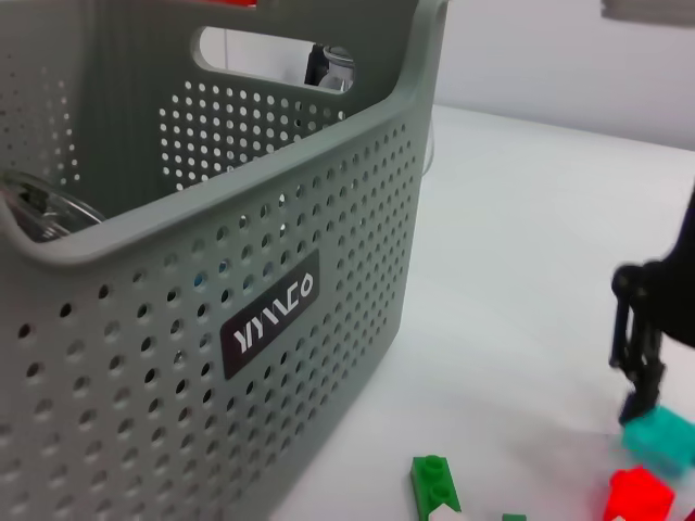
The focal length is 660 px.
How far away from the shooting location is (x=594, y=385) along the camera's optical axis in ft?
1.20

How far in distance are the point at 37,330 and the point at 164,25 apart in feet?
1.06

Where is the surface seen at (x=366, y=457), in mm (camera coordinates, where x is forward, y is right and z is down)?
(310, 12, 90)

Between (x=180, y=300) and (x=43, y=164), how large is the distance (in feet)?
0.93

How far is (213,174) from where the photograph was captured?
44.5cm

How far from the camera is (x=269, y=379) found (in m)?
0.23

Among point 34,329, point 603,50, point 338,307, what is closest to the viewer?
point 34,329

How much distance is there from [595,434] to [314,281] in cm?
18.1

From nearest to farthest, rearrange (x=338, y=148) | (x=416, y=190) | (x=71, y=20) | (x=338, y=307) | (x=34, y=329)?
(x=34, y=329)
(x=338, y=148)
(x=338, y=307)
(x=416, y=190)
(x=71, y=20)

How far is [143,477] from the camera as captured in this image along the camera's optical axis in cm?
18.4

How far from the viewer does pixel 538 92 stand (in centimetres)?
86.7

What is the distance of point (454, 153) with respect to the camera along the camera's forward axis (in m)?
0.73

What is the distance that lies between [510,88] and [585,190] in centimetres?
28.5

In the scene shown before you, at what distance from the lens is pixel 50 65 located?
1.299ft

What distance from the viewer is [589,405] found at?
352mm

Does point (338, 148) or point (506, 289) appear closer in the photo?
point (338, 148)

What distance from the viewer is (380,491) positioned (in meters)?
0.29

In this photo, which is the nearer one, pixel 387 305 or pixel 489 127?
pixel 387 305

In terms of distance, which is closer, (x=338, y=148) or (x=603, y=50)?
(x=338, y=148)

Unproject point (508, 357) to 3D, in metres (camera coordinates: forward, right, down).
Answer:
(0.387, 0.098, 0.054)

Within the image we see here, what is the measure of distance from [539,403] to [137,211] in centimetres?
26.4

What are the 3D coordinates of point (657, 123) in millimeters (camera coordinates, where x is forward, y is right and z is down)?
(825, 391, -176)

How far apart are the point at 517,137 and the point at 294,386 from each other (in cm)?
61.6
